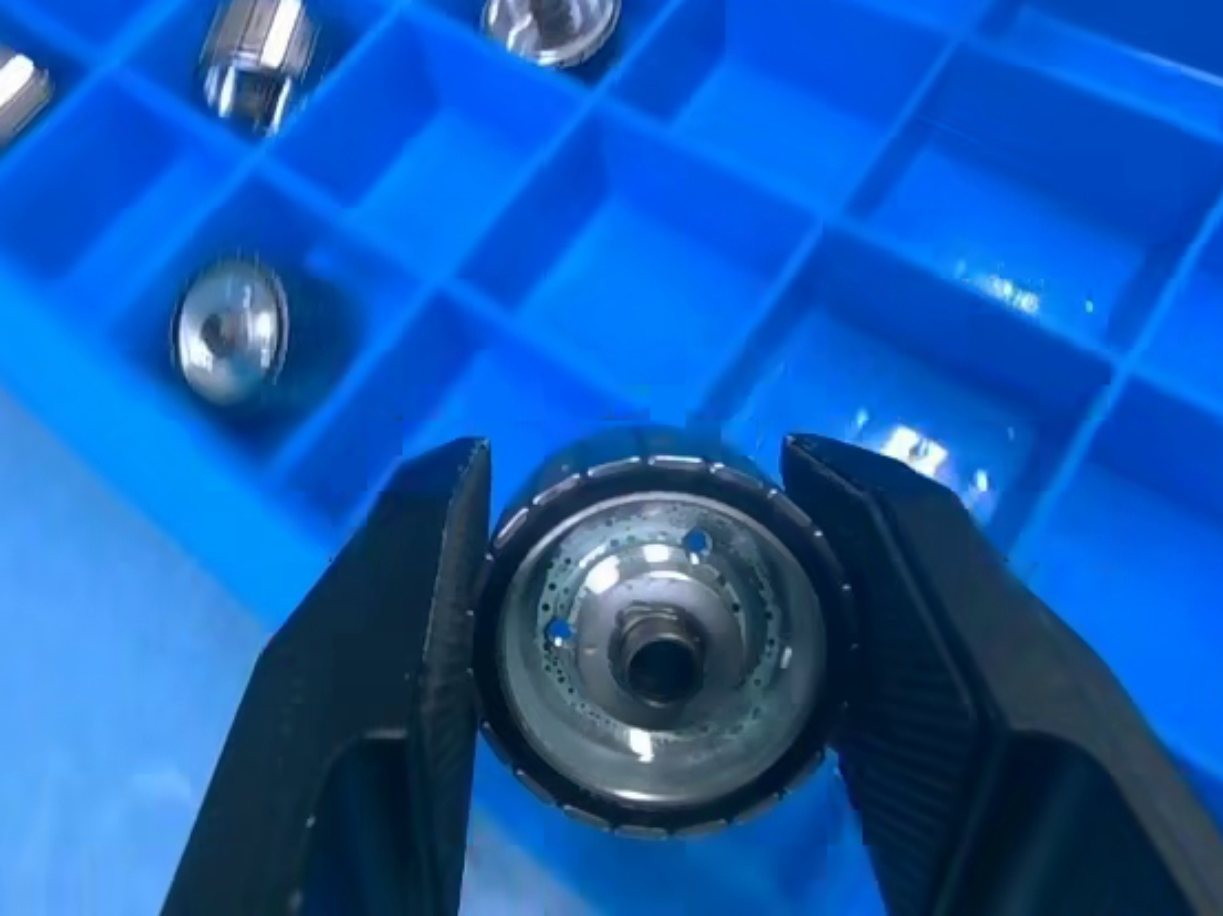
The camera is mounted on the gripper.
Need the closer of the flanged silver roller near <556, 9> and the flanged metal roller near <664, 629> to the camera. flanged metal roller
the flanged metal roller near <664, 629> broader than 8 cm No.
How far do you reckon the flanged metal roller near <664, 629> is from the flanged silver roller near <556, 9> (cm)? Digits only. 17.1
